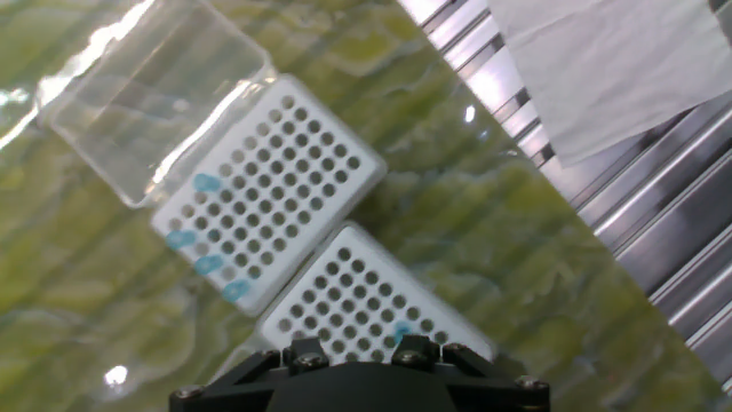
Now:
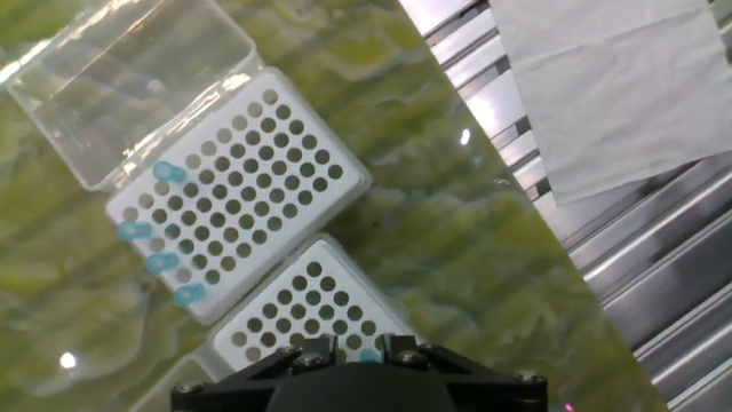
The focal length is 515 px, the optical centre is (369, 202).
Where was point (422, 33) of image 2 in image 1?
[419, 23]
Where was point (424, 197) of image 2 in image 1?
[437, 176]
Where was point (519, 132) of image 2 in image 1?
[520, 103]
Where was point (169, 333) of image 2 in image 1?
[221, 328]
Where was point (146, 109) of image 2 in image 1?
[175, 127]
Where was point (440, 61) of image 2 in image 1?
[438, 47]
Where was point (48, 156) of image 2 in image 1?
[90, 181]
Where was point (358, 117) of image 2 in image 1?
[367, 109]
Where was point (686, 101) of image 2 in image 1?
[675, 54]
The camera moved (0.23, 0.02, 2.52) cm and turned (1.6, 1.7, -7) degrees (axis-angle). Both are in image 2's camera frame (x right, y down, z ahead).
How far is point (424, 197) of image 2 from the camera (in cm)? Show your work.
In image 1: (437, 176)
Lens distortion: small
With the camera's turn undone = (437, 176) rotated by (-1.6, -1.7, 7) degrees = (423, 198)
Disparity in x = 423 - 424 = -1 px, too small to triangulate
Depth: about 32.7 cm
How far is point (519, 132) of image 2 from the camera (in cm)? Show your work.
In image 1: (520, 103)
Lens distortion: small
With the camera's turn undone = (520, 103) rotated by (-1.6, -1.7, 7) degrees = (513, 137)
Disparity in x = 513 - 519 = -6 px, too small to triangulate
Depth: about 33.1 cm
